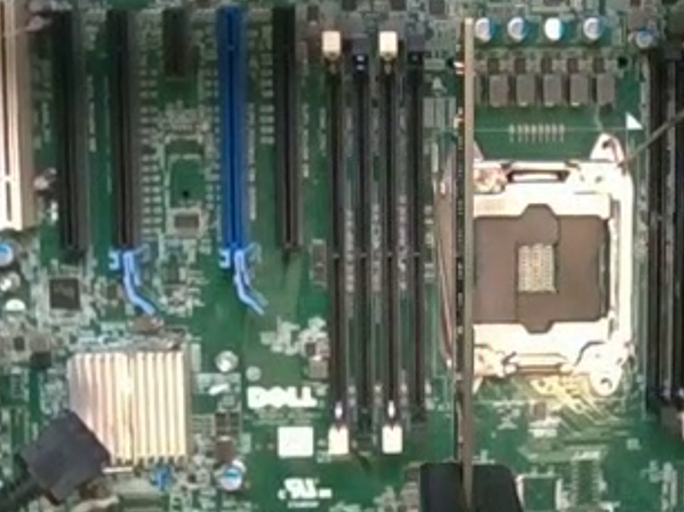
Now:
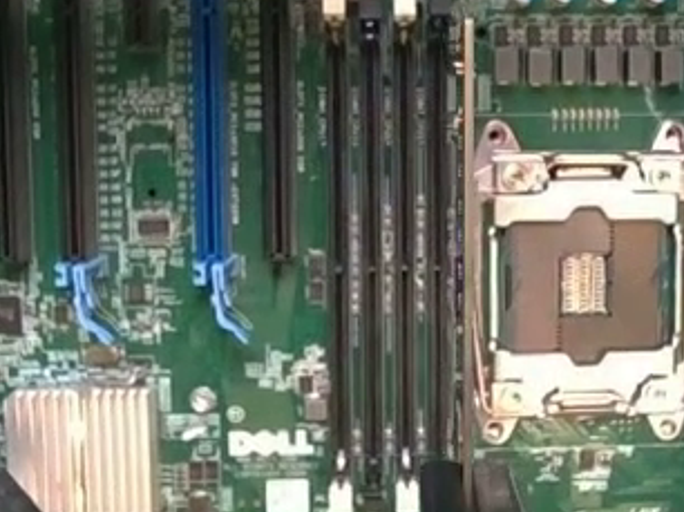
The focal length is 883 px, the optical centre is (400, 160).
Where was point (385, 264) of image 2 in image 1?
[374, 251]
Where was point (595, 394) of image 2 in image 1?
[545, 357]
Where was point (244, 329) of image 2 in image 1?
[260, 304]
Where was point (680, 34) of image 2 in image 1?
[613, 64]
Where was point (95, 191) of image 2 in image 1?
[139, 192]
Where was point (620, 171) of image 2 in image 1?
[564, 175]
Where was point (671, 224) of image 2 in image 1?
[606, 219]
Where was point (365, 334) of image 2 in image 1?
[358, 308]
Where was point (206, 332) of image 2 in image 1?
[229, 306]
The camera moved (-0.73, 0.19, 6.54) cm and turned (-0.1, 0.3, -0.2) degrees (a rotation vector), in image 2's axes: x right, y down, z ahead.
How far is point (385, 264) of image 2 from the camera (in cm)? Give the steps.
Same point in image 1: (374, 251)
Lens distortion: small
With the camera's turn undone = (374, 251) rotated by (0.1, -0.3, 0.2) degrees = (369, 249)
Shift in x = 369 - 385 = -16 px
Pixels from centre = 369 - 400 = -31 px
Depth = (focal length * move right - pixels from centre * move ahead) / shift = (883 * (-0.73) - (-31) * 6.54) / (-16) = (-644.59 - (-202.74)) / (-16) = -441.85 / (-16) = 27.6 cm
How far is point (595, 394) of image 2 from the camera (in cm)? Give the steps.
Same point in image 1: (545, 357)
Lens distortion: small
With the camera's turn undone = (545, 357) rotated by (0.1, -0.3, 0.2) degrees = (540, 356)
Shift in x = 540 - 595 = -55 px
Pixels from centre = 540 - 400 = 140 px
Depth = (focal length * move right - pixels from centre * move ahead) / shift = (883 * (-0.73) - 140 * 6.54) / (-55) = (-644.59 - 915.6) / (-55) = -1560.19 / (-55) = 28.4 cm
